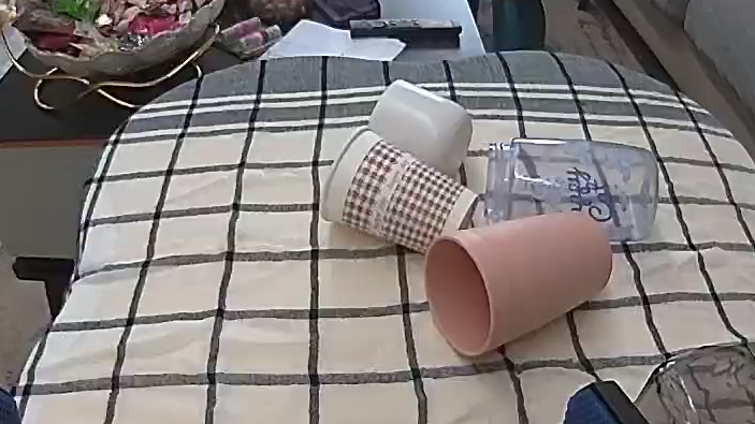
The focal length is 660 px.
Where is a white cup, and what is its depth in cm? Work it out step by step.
Pixel: (409, 118)
Edge pixels: (379, 100), (468, 148)
Size in the image = √((468 - 379)² + (148 - 100)²) = 101 px
Real size ≈ 7.5 cm
Distance = focal length · real size / size in the image = 660 · 7.5 / 101 = 49.0 cm
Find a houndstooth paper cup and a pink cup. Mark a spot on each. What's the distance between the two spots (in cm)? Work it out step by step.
Houndstooth paper cup: pixel (380, 191), depth ≈ 42.6 cm
Pink cup: pixel (511, 278), depth ≈ 34.6 cm
Offset in the image plane ≈ 7.9 cm
Depth offset = 42.6 - 34.6 = 8.0 cm
Total distance = √(offset in the image plane² + depth offset²) = √(7.9² + 8.0²) = 11.2 cm
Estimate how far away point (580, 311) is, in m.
0.400
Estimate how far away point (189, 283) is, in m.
0.443
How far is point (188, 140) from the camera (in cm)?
57.0
